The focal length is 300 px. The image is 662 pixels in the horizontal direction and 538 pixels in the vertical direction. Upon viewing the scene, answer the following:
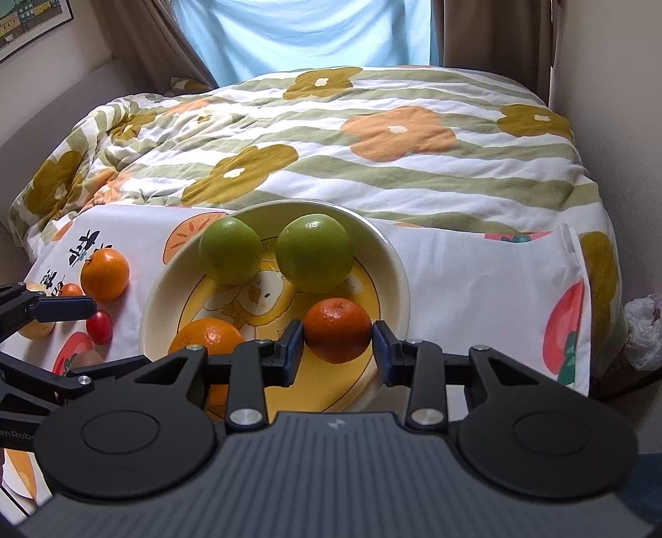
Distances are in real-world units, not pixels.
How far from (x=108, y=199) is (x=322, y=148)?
749 mm

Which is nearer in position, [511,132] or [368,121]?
[511,132]

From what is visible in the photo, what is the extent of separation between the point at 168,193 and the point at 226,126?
13.55 inches

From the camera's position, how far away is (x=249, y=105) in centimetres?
101.1

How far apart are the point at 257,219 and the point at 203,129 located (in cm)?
88.3

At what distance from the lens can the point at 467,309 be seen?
20.7cm

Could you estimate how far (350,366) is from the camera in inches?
7.43

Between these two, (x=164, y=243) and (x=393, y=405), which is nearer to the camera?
(x=393, y=405)

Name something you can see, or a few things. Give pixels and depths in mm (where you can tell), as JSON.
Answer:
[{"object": "kiwi", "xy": [84, 359]}, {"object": "small mandarin", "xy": [338, 328], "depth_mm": 135}, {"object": "red cherry tomato", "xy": [99, 327], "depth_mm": 227}, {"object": "large orange", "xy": [207, 336], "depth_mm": 170}]

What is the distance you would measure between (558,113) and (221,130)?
4.129 feet

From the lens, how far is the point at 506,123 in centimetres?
67.2

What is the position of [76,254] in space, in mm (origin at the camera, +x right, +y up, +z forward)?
(-388, 0, 344)

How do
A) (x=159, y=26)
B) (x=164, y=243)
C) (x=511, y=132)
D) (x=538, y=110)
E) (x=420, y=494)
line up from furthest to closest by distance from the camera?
1. (x=159, y=26)
2. (x=538, y=110)
3. (x=511, y=132)
4. (x=164, y=243)
5. (x=420, y=494)

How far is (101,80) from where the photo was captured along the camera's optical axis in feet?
3.573

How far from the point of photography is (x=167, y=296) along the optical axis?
229 mm

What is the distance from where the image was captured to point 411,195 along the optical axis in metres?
0.560

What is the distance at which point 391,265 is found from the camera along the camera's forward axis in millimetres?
204

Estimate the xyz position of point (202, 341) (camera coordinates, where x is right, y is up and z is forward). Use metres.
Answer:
(-0.079, -0.052, 0.167)
